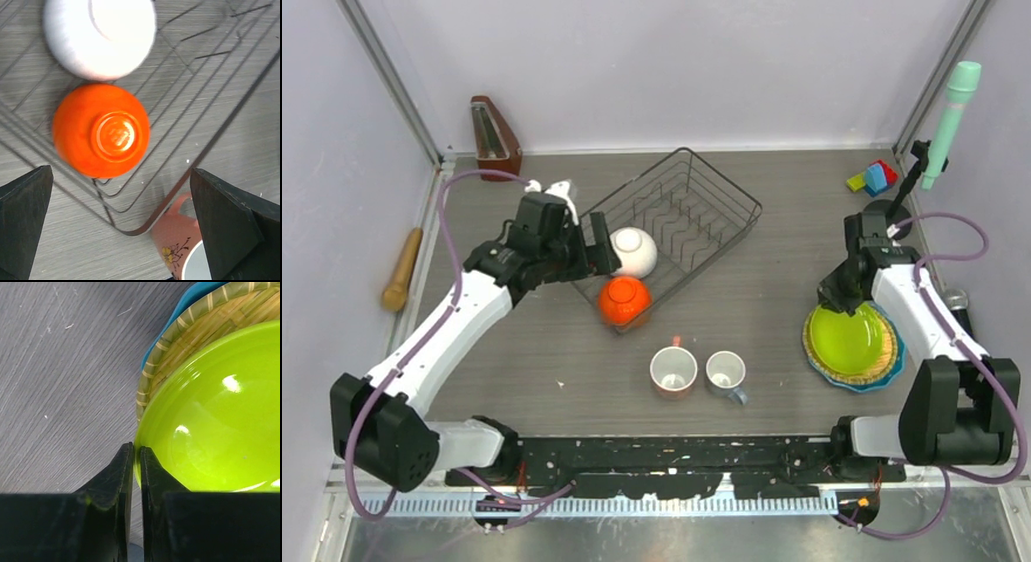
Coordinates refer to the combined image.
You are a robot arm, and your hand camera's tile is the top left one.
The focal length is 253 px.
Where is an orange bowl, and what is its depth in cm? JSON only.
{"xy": [100, 130], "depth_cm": 23.8}
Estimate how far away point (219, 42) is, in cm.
37.7
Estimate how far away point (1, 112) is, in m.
0.278
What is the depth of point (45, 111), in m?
0.295
